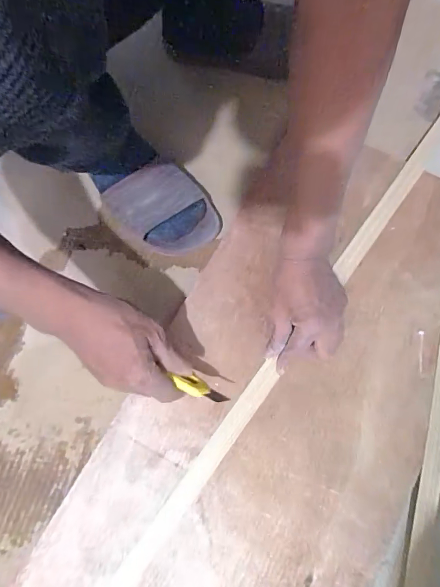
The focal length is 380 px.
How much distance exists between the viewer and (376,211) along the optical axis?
1.637 ft

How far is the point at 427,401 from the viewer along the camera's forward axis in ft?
1.374

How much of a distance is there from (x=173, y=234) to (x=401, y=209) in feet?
1.003

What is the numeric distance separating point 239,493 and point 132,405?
15.3cm

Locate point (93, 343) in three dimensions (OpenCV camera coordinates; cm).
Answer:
(-10.8, 4.5, 33.5)

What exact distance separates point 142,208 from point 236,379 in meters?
0.242

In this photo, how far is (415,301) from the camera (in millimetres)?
461

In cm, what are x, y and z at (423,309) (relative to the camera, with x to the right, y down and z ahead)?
(25.8, 2.1, 45.6)

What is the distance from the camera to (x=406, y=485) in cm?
39.3

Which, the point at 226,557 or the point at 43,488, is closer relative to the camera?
the point at 226,557

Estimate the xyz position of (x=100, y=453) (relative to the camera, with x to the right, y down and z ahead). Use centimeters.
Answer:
(-13.0, 18.0, 41.9)

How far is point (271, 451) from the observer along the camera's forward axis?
412mm

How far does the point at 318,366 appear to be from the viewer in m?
0.441

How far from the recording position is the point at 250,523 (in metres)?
0.388

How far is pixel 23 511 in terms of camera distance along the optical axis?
42.3cm

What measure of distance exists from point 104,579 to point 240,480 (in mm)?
167

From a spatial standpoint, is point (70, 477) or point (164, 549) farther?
point (70, 477)

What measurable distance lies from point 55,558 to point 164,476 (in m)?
0.135

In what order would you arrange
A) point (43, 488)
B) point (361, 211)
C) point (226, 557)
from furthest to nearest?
point (361, 211) > point (43, 488) > point (226, 557)

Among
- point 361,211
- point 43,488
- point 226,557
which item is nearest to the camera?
point 226,557

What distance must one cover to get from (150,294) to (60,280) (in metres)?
0.171

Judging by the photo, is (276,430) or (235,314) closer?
(276,430)

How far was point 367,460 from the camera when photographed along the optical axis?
401mm
